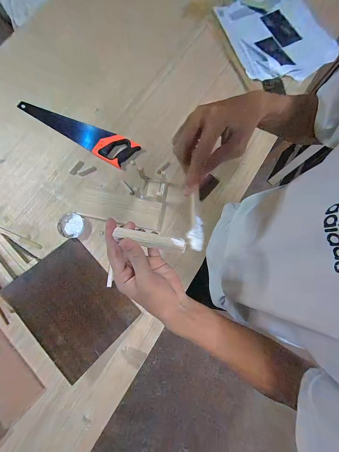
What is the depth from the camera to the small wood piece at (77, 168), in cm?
62.1
